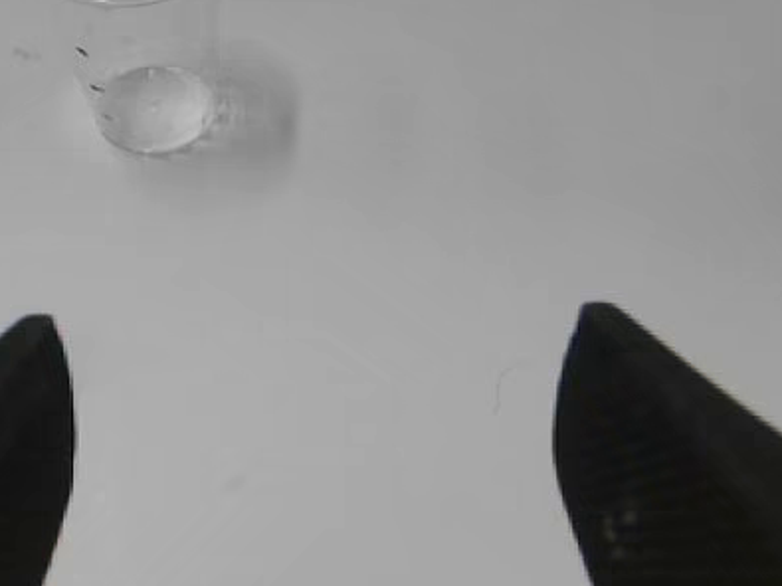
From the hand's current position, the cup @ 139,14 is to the left.
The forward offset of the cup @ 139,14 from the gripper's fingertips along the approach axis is 229 mm.
